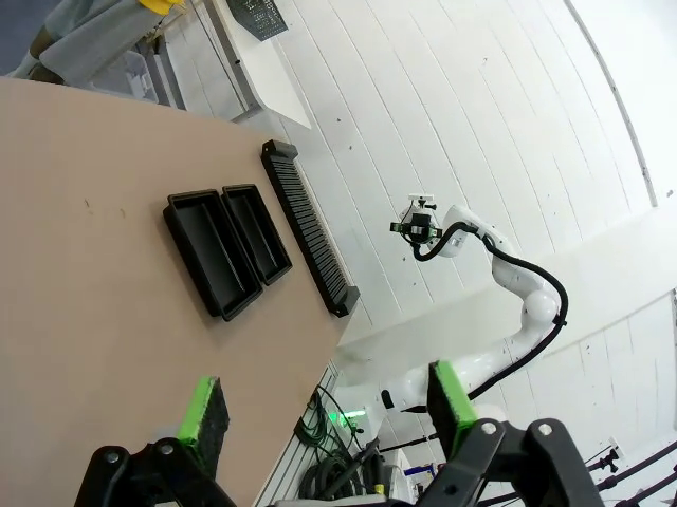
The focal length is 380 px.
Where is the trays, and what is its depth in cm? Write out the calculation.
Location: (224, 248)
Edges: (186, 194), (240, 312)
Size in pixels = √((240 − 186)² + (312 − 194)²) = 130 px
Actual size ≈ 18.9 cm
Distance from the camera = focal length × actual size / size in pixels = 380 × 18.9 / 130 = 55.2 cm
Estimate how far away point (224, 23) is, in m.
1.083
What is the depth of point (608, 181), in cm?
167.4
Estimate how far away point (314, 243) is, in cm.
98.8
